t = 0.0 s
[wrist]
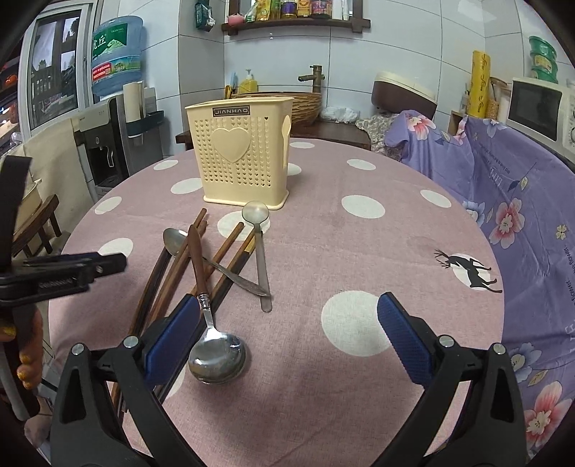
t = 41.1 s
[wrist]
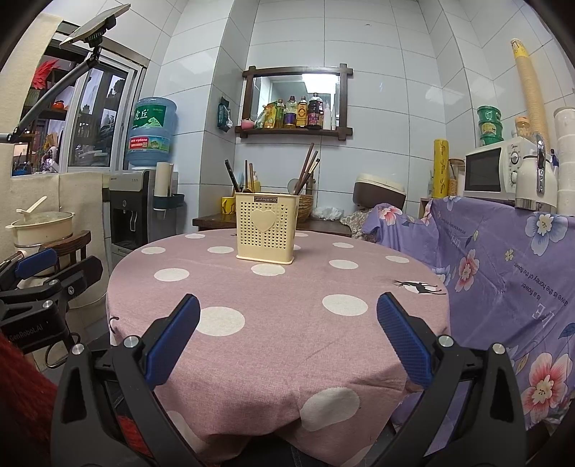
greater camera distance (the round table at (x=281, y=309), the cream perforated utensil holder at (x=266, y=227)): the cream perforated utensil holder
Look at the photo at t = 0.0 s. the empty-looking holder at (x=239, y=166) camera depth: 11.3 in
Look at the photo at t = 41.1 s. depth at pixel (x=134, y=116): 33.4 in
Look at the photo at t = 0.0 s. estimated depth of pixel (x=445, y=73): 27.2 in
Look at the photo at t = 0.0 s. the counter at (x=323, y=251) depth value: 9.8 in
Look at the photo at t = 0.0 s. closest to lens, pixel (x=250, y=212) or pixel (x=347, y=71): pixel (x=250, y=212)
